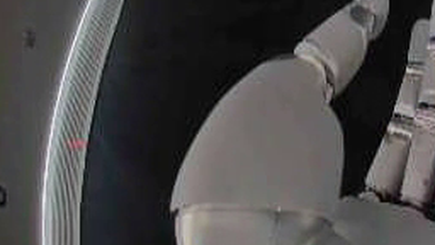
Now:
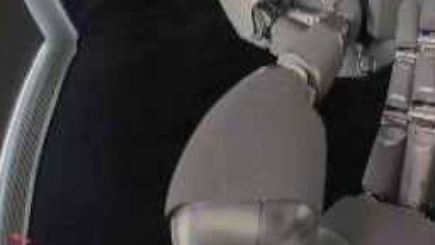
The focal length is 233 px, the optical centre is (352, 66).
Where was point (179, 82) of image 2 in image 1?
out of view
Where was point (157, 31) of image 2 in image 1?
out of view
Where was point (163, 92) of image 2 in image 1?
out of view
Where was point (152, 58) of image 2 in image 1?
out of view
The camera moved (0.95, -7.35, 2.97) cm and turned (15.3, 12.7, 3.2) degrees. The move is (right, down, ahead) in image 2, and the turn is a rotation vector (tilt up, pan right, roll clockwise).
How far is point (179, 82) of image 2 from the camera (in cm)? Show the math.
Match in image 1: out of view, so can't triangulate
Estimated depth ≈ 90.1 cm
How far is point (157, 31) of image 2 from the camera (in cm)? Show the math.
Match in image 1: out of view, so can't triangulate
Estimated depth ≈ 110.0 cm
